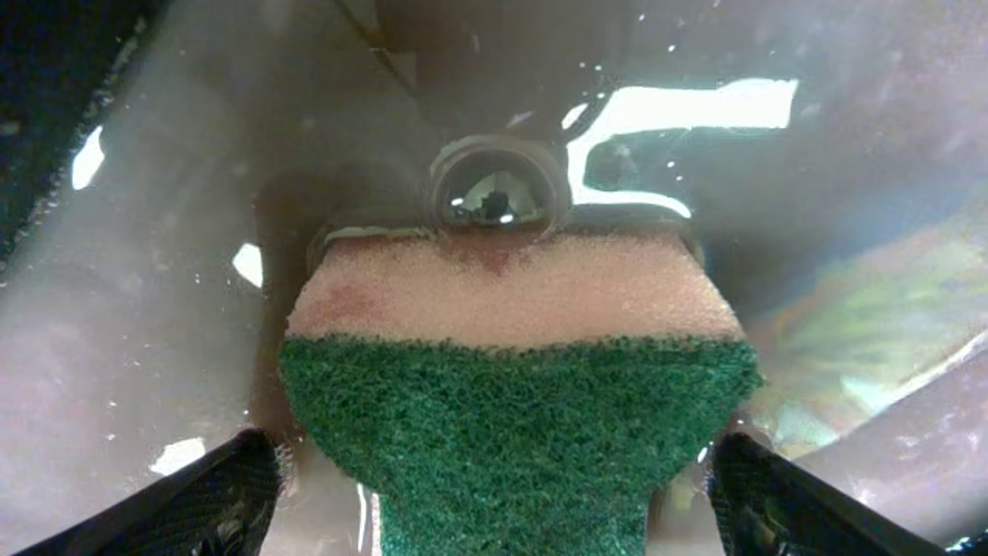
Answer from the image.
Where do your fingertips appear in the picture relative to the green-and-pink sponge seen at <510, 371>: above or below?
below

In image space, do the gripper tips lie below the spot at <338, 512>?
no

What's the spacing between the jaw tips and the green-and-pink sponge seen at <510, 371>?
around 0.039m

